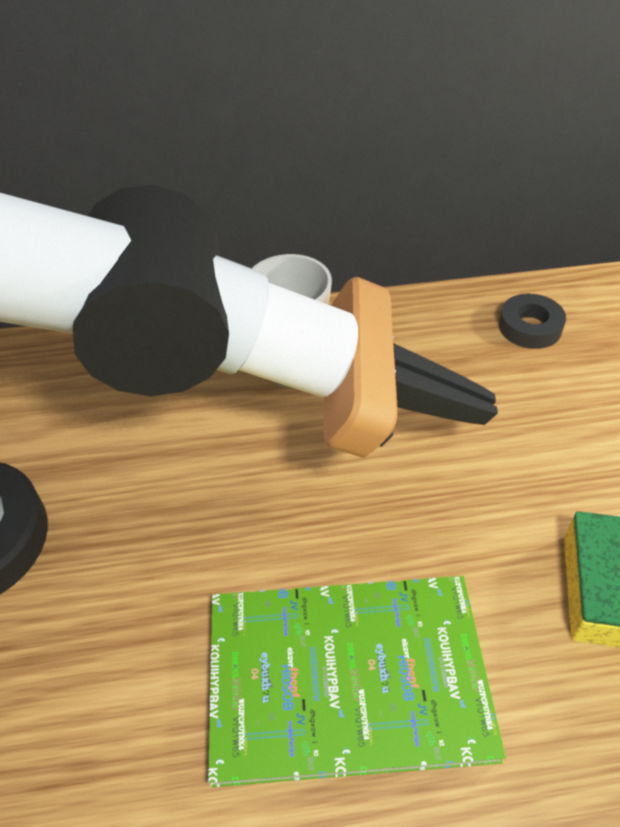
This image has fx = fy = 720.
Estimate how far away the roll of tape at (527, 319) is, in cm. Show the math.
Physical size: about 6.5 cm
Endpoints: (500, 313), (563, 329)
Size in the image = sqrt((563 - 500)^2 + (329 - 313)^2) = 65 px
Distance = focal length * physical size / size in the image = 720 * 6.5 / 65 = 72.0 cm
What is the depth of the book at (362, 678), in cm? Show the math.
Physical size: about 19.6 cm
Endpoints: (210, 691), (484, 668)
Size in the image = sqrt((484 - 210)^2 + (691 - 668)^2) = 275 px
Distance = focal length * physical size / size in the image = 720 * 19.6 / 275 = 51.3 cm
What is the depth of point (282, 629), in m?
0.54
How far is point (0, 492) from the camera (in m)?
0.60
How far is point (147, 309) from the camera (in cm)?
43.4
